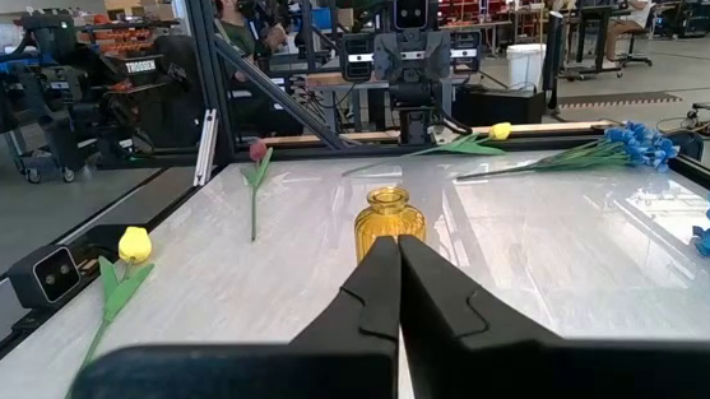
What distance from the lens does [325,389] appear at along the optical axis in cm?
3.5

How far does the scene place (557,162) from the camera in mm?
672

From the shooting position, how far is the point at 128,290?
43.0 cm

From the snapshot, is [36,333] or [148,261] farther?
[148,261]

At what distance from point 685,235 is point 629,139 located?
237mm

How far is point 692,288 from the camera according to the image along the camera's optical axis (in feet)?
1.239

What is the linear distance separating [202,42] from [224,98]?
10.1 cm

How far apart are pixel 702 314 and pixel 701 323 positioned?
13 mm

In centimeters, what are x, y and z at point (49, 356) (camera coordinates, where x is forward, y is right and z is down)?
(35.5, -26.7, 13.7)

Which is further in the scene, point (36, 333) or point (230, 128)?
point (230, 128)

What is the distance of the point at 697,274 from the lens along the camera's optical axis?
39.6 centimetres

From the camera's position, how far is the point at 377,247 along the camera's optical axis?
9.4 centimetres

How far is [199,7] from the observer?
669 mm

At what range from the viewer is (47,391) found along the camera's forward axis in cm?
31.9

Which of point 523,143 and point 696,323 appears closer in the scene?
point 696,323

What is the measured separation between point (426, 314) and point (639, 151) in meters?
0.703

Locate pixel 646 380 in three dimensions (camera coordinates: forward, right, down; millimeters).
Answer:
(36, 25, 15)

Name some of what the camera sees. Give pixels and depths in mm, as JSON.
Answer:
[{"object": "vase", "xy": [389, 221], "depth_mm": 349}]
